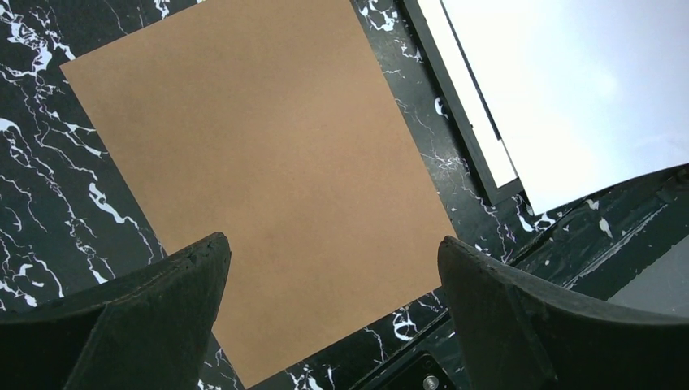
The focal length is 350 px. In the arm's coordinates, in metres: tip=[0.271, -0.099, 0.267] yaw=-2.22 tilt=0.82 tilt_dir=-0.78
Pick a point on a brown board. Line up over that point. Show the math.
Brown board: pixel (237, 101)
Where the gripper would land: (305, 198)
Error right in the image: about -0.073 m
Error up in the image: about 0.106 m
Image right, in the arm's axes = (cos(yaw), sin(yaw)) = (cos(-2.22), sin(-2.22)) = (-0.605, -0.797)
Image up, in the arm's axes = (-sin(yaw), cos(yaw)) = (0.797, -0.605)
Move = error right * image right + error up * image up = -0.073 * (-0.605, -0.797) + 0.106 * (0.797, -0.605) = (0.129, -0.006) m
Goal = tip + move = (0.271, -0.099) + (0.129, -0.006) = (0.400, -0.105) m
Length of the move = sqrt(0.129^2 + (-0.006)^2) = 0.129 m
Already lined up (within 0.02 m)? 0.129 >= 0.02, so no
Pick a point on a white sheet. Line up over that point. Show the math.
White sheet: pixel (580, 61)
Where the gripper would land: (305, 198)
Error right in the image: about 0.333 m
Error up in the image: about 0.166 m
Image right, in the arm's axes = (cos(yaw), sin(yaw)) = (cos(-2.22), sin(-2.22)) = (-0.605, -0.797)
Image up, in the arm's axes = (-sin(yaw), cos(yaw)) = (0.797, -0.605)
Move = error right * image right + error up * image up = 0.333 * (-0.605, -0.797) + 0.166 * (0.797, -0.605) = (-0.069, -0.366) m
Goal = tip + move = (0.271, -0.099) + (-0.069, -0.366) = (0.202, -0.465) m
Length of the move = sqrt((-0.069)^2 + (-0.366)^2) = 0.372 m
Already lined up (within 0.02 m)? 0.372 >= 0.02, so no
